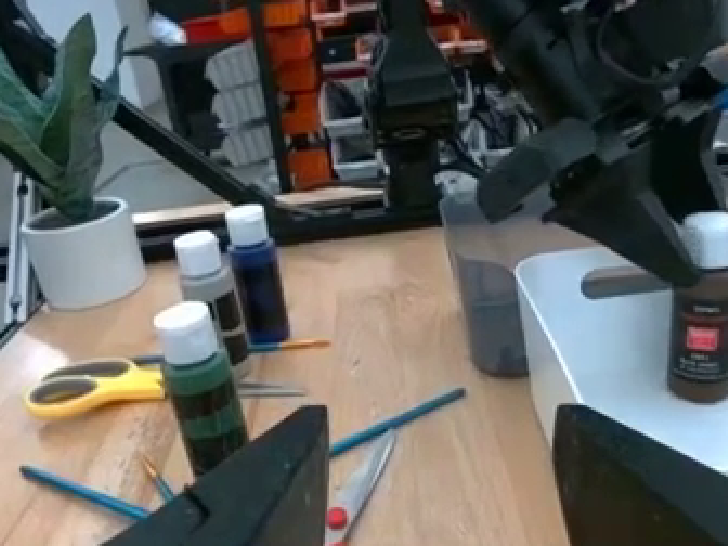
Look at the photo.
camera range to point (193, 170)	69.5 centimeters
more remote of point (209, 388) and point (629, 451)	point (209, 388)
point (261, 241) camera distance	48.9 centimeters
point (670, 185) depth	37.5 centimeters
